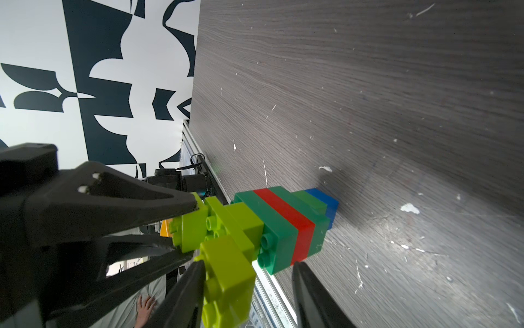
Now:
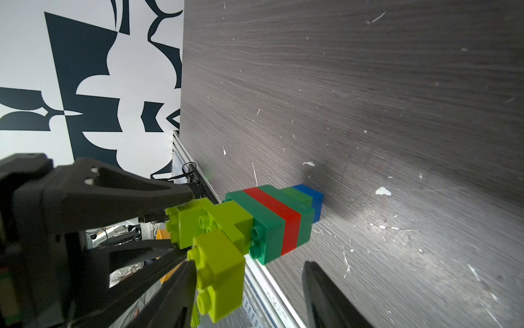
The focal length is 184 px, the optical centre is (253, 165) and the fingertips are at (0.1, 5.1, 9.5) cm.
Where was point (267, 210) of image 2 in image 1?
[279, 217]
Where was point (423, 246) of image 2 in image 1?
[453, 274]
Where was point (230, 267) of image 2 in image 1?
[239, 282]
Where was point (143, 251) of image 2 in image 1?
[144, 246]
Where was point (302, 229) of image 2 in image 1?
[314, 239]
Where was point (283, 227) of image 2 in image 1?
[296, 237]
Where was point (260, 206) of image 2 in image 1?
[272, 211]
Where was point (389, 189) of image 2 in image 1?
[417, 207]
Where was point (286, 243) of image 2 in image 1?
[297, 252]
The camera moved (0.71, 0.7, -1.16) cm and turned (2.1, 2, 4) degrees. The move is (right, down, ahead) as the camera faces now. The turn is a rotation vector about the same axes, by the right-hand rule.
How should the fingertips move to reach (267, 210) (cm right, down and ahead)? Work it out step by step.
Same point in image 1: (279, 217)
Lens distortion: small
Without the rotation = (279, 217) rotated by (-2.1, -2, -4) degrees = (277, 222)
Parallax in y = 222 - 210 = 12 px
Pixels from centre = 222 - 165 = 57 px
Depth = (focal length · move down - pixels from centre · move ahead) / parallax = (184 · 0.7 - 57 · (-1.16)) / 12 = (128.8 - (-66.12)) / 12 = 194.92 / 12 = 16.2 cm
Right of the camera ≈ 1.3 cm
Down from the camera ≈ 3.7 cm
Offset = (right, down, depth) - fingertips = (1.3, 3.7, 16.2) - (0.1, 5.1, 9.5) = (1.2, -1.4, 6.7) cm
Between the fingers? no
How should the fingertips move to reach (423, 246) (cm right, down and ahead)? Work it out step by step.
Same point in image 1: (453, 274)
Lens distortion: small
Without the rotation = (453, 274) rotated by (-2.1, -2, -4) degrees = (451, 265)
Parallax in x = 451 - 423 = 28 px
Pixels from centre = 451 - 253 = 198 px
Depth = (focal length · move right - pixels from centre · move ahead) / parallax = (184 · 0.71 - 198 · (-1.16)) / 28 = (130.64 - (-229.68)) / 28 = 360.32 / 28 = 12.9 cm
Right of the camera ≈ 12.0 cm
Down from the camera ≈ 5.3 cm
Offset = (right, down, depth) - fingertips = (12.0, 5.3, 12.9) - (0.1, 5.1, 9.5) = (11.9, 0.2, 3.4) cm
Between the fingers? no
